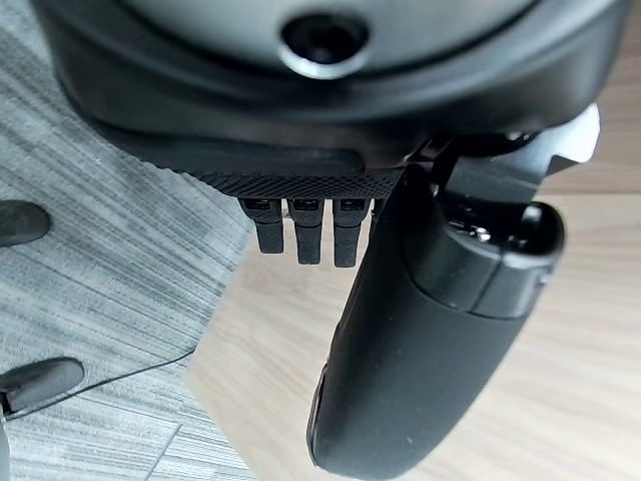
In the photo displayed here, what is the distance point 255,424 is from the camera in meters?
0.387

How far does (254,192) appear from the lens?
10.8 centimetres

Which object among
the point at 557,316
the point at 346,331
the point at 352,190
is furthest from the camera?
the point at 557,316

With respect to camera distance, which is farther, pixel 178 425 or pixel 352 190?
pixel 178 425

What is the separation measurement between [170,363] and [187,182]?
379mm

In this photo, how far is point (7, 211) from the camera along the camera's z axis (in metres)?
0.432

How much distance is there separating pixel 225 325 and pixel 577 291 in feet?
1.572

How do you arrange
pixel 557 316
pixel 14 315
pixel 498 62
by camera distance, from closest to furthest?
pixel 498 62, pixel 557 316, pixel 14 315

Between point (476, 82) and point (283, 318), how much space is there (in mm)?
412

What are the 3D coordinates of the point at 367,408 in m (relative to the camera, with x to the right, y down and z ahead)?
(0.007, 0.035, 0.068)

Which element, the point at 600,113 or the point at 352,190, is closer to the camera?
the point at 352,190

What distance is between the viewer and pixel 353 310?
6.9 cm

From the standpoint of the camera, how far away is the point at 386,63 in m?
0.043

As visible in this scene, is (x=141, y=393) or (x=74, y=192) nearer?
(x=74, y=192)

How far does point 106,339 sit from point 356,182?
2.164ft

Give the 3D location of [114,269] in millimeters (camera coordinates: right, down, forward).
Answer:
(-398, 30, 545)

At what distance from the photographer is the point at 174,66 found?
0.044 meters

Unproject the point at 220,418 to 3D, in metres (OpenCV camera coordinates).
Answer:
(-0.165, 0.237, 0.436)

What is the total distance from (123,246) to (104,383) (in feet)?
0.865

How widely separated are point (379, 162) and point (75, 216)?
0.615 metres

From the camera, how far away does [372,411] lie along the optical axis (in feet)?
0.223

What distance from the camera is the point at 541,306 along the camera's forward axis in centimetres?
24.4

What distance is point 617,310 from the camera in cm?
21.6
